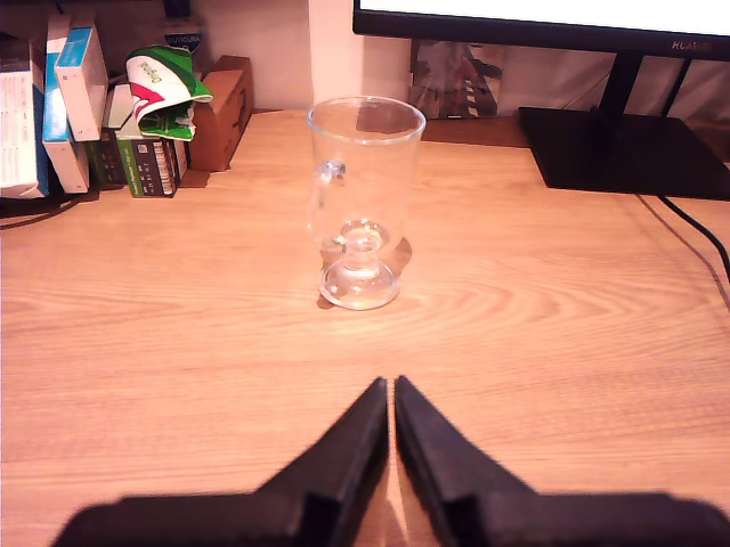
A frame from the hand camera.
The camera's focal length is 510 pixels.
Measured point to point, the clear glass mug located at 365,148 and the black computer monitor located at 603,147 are three hundred seventy-one millimetres apart.
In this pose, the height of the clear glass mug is one hundred thirteen millimetres.
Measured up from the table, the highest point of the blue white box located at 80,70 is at one hundred five millimetres.
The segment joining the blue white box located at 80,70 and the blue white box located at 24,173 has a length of eighty-one millimetres.
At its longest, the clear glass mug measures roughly one hundred twenty-six millimetres.
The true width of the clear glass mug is fifty-four millimetres.
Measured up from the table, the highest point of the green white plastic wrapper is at eighty millimetres.
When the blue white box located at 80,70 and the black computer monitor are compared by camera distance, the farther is the black computer monitor.
